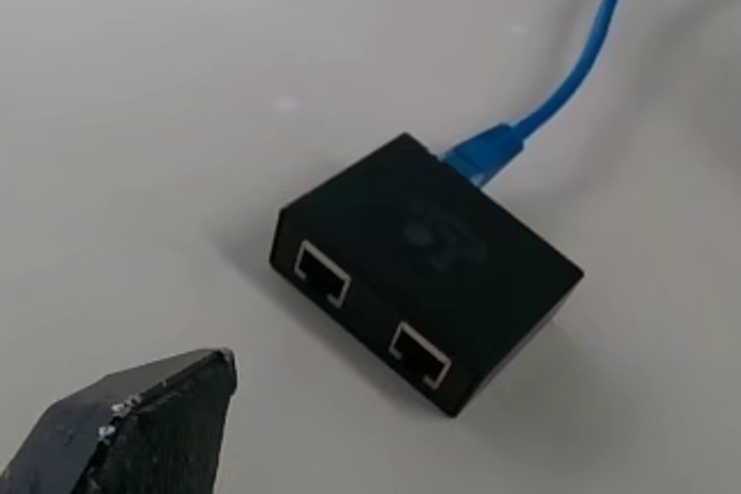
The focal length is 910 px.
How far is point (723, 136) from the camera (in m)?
0.260
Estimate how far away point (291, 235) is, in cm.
17.3
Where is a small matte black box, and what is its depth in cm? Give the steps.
Position in the image: (417, 263)
Edge pixels: (324, 183), (519, 347)
Span in the image = sqrt((519 - 324)^2 + (347 - 183)^2) = 255 px
Physical span ≈ 5.0 cm
Depth = focal length * physical span / span in the image = 910 * 5.0 / 255 = 17.8 cm
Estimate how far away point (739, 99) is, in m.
0.274
